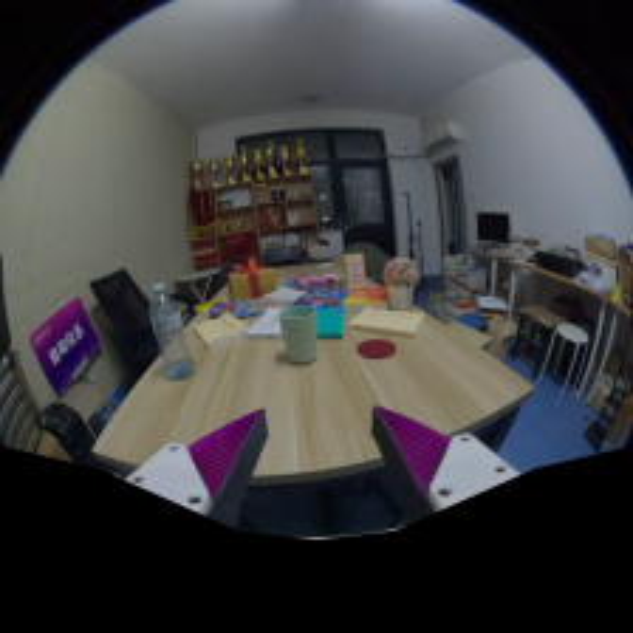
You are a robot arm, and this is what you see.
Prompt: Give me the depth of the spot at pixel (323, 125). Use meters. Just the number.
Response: 2.964

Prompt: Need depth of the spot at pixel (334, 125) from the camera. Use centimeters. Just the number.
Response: 297.9

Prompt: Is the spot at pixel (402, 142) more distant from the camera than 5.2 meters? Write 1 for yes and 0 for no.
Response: 0

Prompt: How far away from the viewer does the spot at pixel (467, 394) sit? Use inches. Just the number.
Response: 14.2

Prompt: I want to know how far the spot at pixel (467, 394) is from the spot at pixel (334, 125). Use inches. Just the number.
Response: 159.1

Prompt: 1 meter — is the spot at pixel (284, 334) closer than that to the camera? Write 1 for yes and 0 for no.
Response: 1

